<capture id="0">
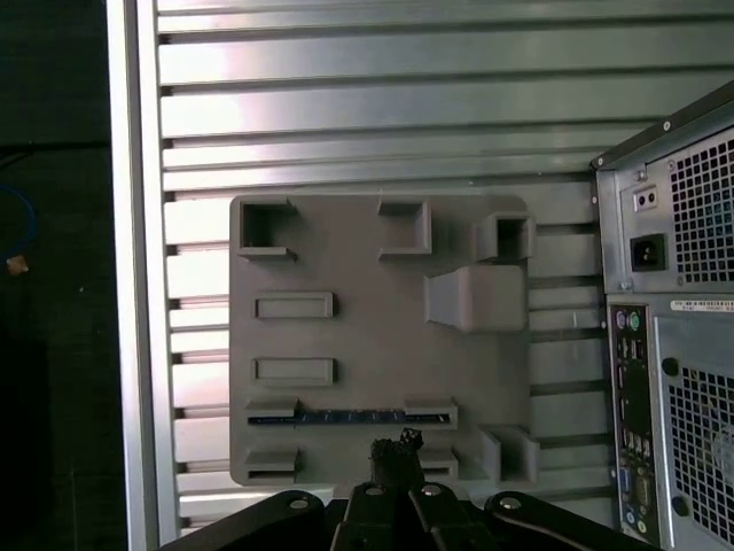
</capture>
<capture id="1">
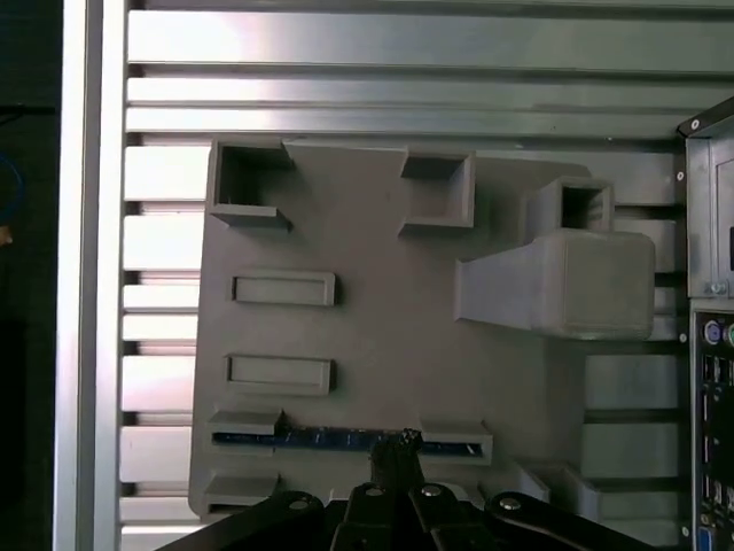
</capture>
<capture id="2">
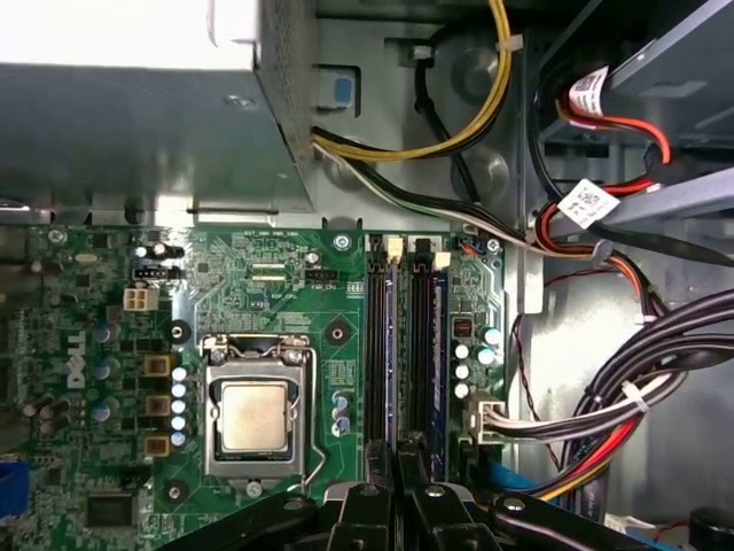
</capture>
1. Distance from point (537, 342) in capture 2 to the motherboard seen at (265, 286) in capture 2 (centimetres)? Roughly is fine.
14 cm.
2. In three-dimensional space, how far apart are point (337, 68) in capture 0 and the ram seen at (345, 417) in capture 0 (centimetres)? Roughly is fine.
25 cm.
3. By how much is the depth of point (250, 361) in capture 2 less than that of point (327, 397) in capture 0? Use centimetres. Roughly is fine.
11 cm.
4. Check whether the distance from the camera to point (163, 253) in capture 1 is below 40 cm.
Yes.
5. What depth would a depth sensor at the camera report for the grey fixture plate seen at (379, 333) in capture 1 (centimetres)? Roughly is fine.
25 cm.
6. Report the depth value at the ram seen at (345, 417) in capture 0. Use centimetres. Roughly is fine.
31 cm.
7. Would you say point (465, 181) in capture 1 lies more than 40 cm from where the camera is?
No.
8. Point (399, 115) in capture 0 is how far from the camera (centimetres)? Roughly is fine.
34 cm.
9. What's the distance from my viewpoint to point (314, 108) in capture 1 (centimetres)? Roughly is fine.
26 cm.
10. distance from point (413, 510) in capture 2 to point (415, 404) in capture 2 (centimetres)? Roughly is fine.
11 cm.
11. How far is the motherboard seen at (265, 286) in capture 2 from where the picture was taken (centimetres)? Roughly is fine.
22 cm.
